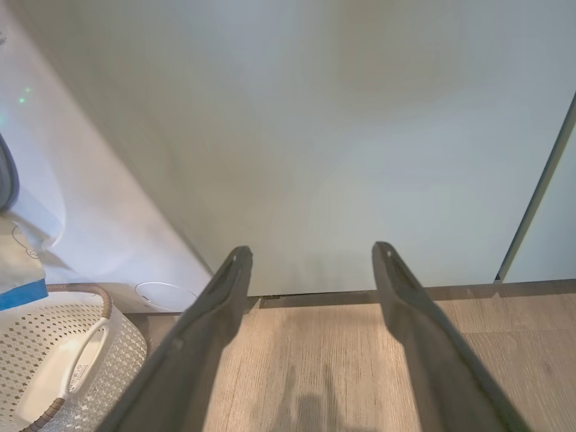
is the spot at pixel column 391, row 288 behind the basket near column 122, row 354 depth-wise No.
